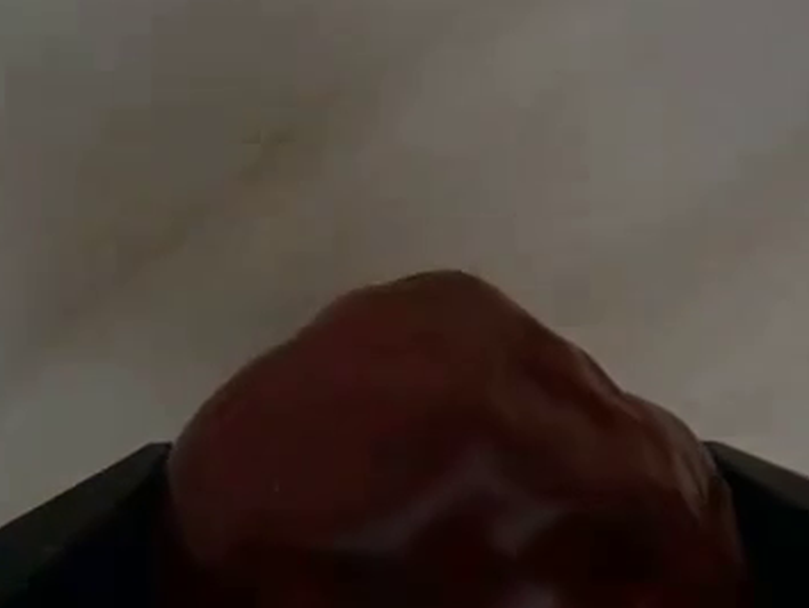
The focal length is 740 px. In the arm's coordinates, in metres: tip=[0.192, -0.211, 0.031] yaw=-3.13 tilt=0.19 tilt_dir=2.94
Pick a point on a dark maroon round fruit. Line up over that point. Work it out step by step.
Dark maroon round fruit: at (453, 522)
Going straight down, the gripper lands at: (443, 472)
Gap right in the picture ≈ -0.010 m
Gap up in the picture ≈ 0.019 m (measured in the arm's xy plane; from this camera angle, the point appears below the landing spot)
Picture right, in the arm's axes = (cos(yaw), sin(yaw)) = (cos(-3.13), sin(-3.13)) = (-1.000, -0.012)
Picture up, in the arm's axes = (-sin(yaw), cos(yaw)) = (0.012, -1.000)
Move = gap right × picture right + gap up × picture up = -0.010 × (-1.000, -0.012) + 0.019 × (0.012, -1.000) = (0.010, -0.019) m
Target = tip + move = (0.192, -0.211) + (0.010, -0.019) = (0.202, -0.230) m
Length of the move = √(0.010² + (-0.019)²) = 0.021 m
Lined up before the move (within 0.02 m)? 0.021 ≥ 0.02, so no
